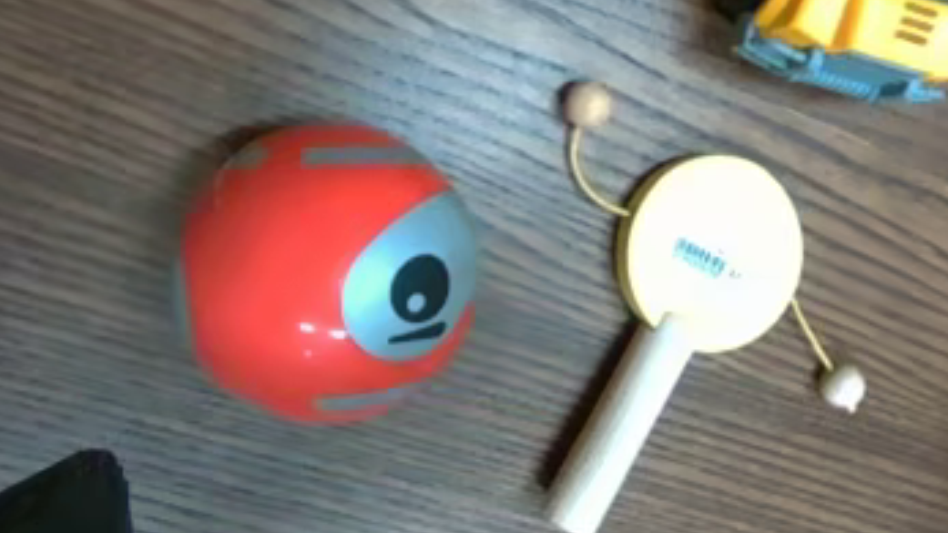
the red ball located at (329,247) broader than 120 millimetres
(Y/N)
N

Quick one: depth of the red ball located at (329,247) (mm)? Roughly is fine.
about 153 millimetres

